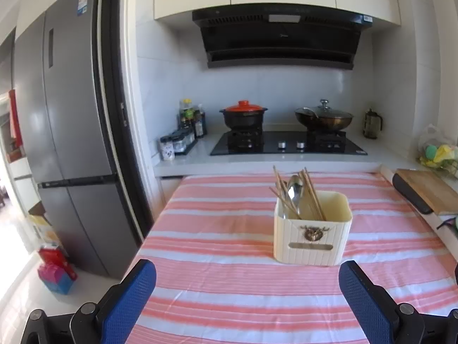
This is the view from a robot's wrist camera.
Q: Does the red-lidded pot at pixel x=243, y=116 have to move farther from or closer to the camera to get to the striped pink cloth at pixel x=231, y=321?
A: closer
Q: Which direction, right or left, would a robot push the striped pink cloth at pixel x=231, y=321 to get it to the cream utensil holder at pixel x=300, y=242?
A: right
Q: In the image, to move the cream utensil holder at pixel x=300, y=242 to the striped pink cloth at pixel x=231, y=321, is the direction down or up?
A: down
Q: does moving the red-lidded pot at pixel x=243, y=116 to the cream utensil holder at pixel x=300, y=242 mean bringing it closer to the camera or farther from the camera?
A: closer
